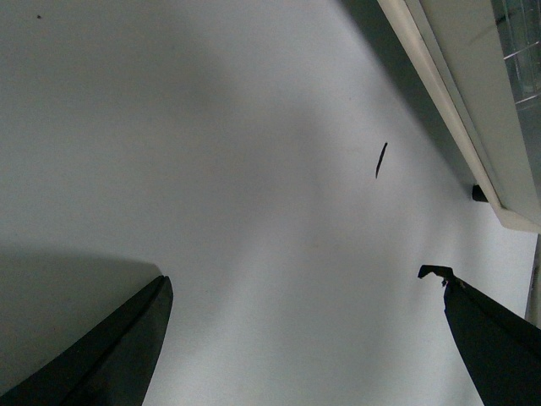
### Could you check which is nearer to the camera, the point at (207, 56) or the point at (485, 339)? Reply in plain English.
In the comparison between the point at (207, 56) and the point at (485, 339), the closer to the camera is the point at (485, 339).

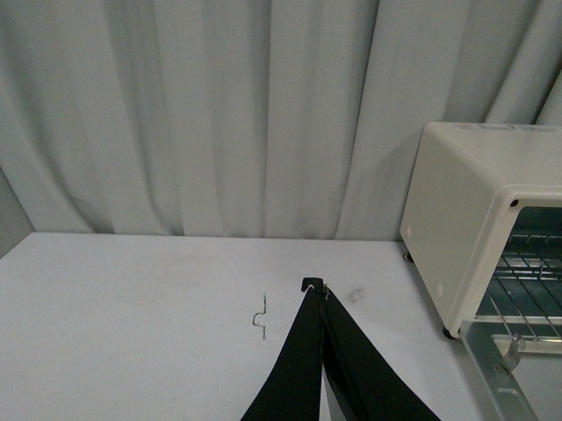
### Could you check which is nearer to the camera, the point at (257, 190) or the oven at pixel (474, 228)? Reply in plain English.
In the comparison between the point at (257, 190) and the oven at pixel (474, 228), the closer to the camera is the oven at pixel (474, 228).

